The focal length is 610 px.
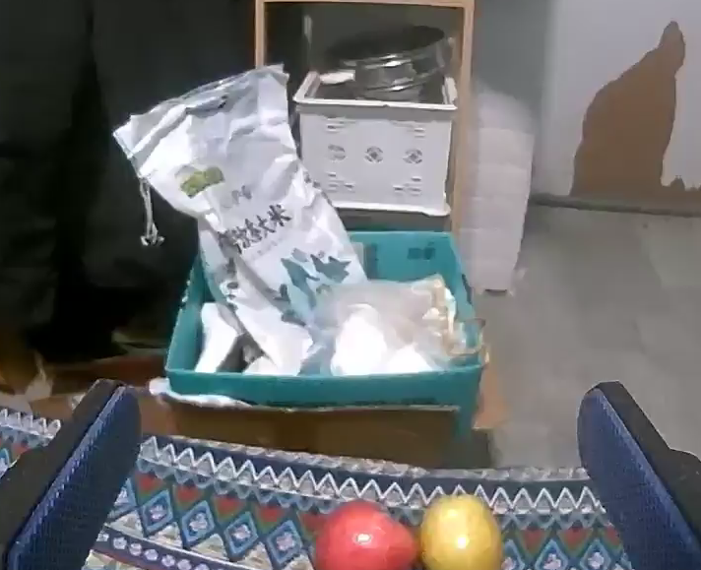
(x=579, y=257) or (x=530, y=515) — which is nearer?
(x=530, y=515)

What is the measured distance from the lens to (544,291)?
1379 millimetres

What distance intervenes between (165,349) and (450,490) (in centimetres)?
68.6

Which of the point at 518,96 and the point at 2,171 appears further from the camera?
the point at 518,96

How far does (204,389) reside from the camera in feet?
2.131

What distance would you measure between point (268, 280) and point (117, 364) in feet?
1.402

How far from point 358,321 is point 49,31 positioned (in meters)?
0.497

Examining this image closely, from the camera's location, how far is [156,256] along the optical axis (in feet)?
2.523

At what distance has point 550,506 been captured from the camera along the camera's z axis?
0.464 m

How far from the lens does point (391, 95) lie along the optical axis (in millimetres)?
897

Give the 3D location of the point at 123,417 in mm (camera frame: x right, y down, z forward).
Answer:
(-42, 25, 105)

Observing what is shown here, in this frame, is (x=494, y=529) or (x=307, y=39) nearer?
(x=494, y=529)

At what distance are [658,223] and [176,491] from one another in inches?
63.40

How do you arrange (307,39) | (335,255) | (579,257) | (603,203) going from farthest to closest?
1. (603,203)
2. (579,257)
3. (307,39)
4. (335,255)

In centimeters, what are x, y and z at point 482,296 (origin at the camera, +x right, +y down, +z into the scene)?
(30.0, 2.9, 136.0)

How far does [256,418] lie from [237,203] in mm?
250

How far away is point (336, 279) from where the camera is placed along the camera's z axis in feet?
2.502

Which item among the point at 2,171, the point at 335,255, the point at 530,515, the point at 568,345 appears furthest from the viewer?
the point at 568,345

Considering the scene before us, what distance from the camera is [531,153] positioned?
3.817ft

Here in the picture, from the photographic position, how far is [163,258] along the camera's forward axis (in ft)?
2.539

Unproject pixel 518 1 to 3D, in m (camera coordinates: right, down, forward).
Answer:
(0.308, -0.513, 0.993)

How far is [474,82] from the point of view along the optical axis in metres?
1.084

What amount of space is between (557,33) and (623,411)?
159.8cm
